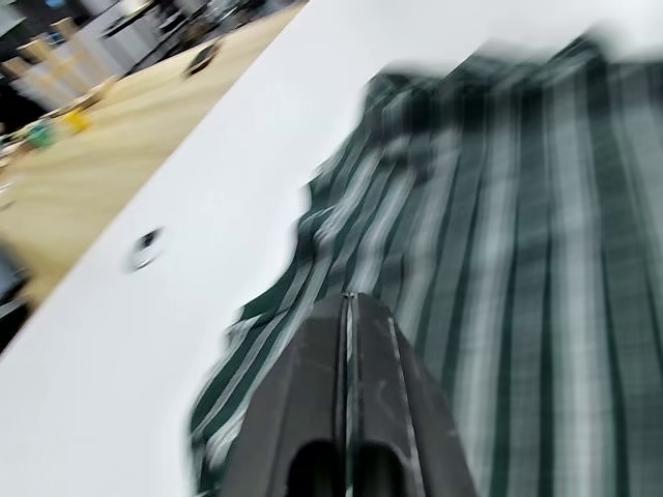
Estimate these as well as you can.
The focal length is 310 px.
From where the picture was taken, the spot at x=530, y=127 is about 21 centimetres away.
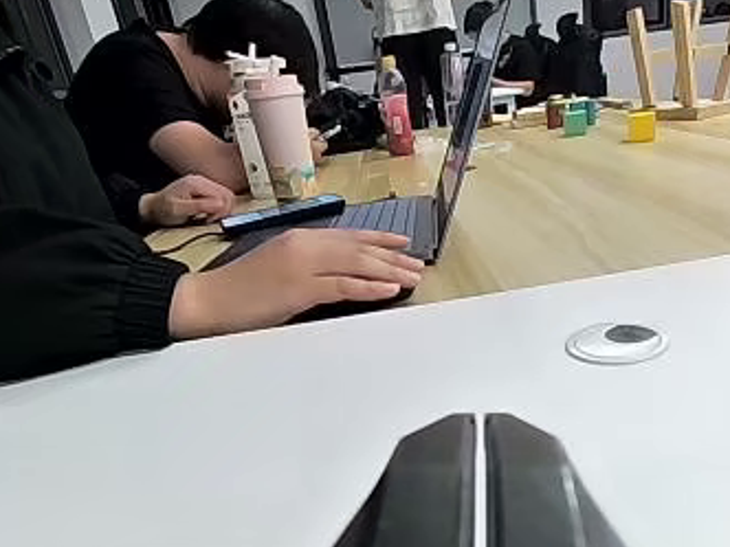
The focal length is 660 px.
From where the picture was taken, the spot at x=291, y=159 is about 96 centimetres away.
